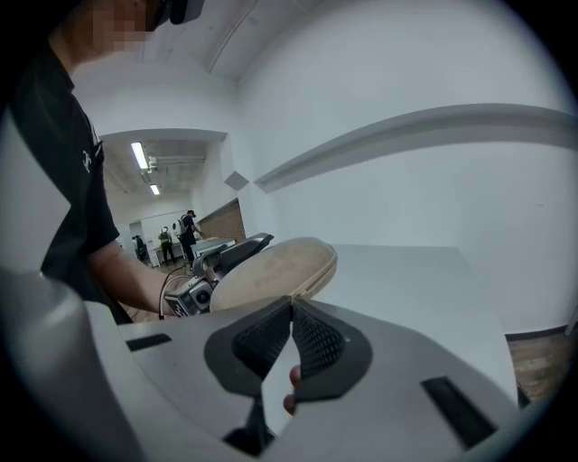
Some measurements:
point (362,266) z distance from camera - 0.67m
point (250,197) z distance from camera - 1.67m
point (390,279) z distance from camera - 0.49m
